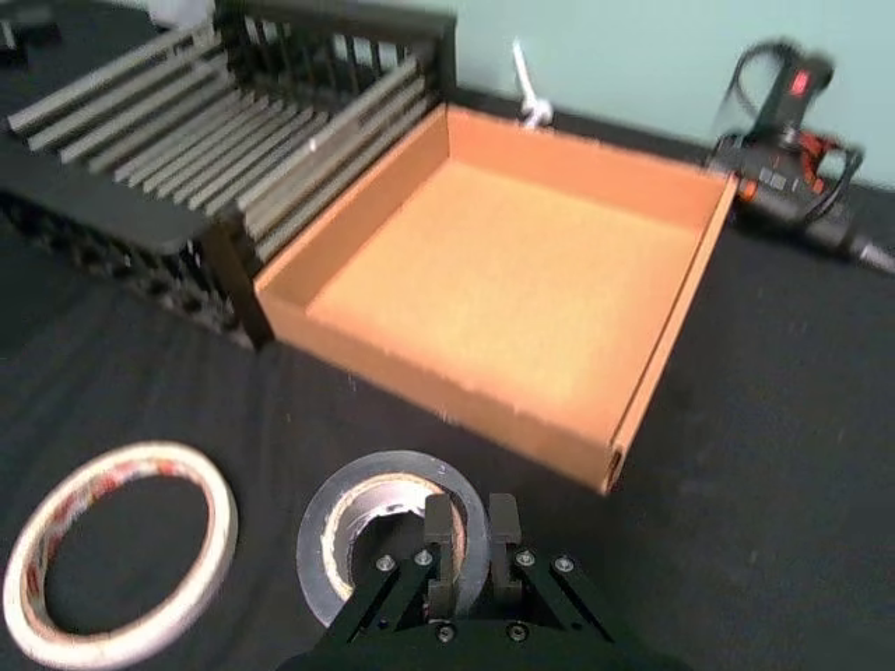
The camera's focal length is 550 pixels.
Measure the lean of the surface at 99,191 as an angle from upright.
About 89 deg
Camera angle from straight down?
About 40 deg
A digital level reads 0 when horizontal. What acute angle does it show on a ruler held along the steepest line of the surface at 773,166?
About 26 deg
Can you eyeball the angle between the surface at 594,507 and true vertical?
About 90 deg
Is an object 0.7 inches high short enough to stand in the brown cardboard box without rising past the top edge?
Yes
